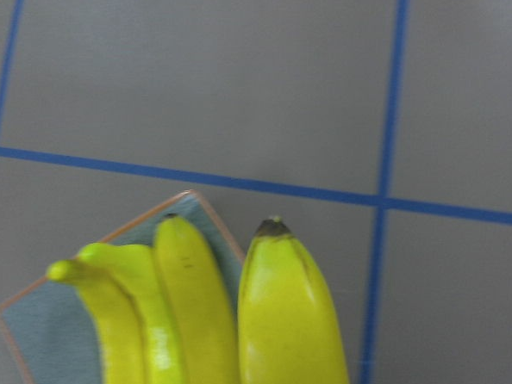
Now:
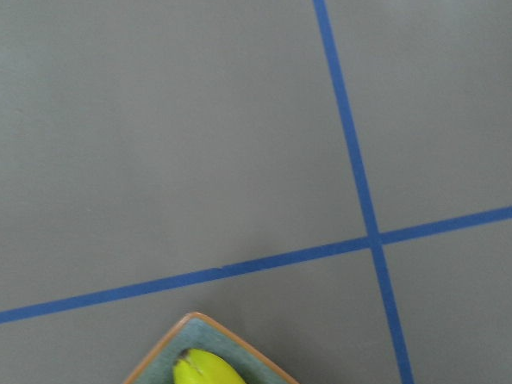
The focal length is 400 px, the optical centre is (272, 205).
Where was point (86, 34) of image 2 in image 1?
out of view
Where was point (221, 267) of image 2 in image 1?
[234, 177]
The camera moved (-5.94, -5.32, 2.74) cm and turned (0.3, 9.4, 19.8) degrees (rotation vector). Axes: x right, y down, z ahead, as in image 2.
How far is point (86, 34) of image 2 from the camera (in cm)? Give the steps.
Match in image 1: out of view, so can't triangulate
Estimated depth ≈ 36.0 cm
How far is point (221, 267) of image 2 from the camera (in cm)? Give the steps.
Match in image 1: (234, 177)
Lens distortion: small
Corrected for the turn = (234, 177) rotated by (-0.3, -9.4, -19.8) degrees = (160, 205)
Parallax in y = 205 - 267 = -62 px
Pixels from centre = 205 - 205 = 0 px
Depth = (focal length · move down - pixels from centre · move ahead) / parallax = (400 · (-5.32) - 0 · 2.74) / (-62) = (-2128 - 0) / (-62) = -2128 / (-62) = 34.3 cm
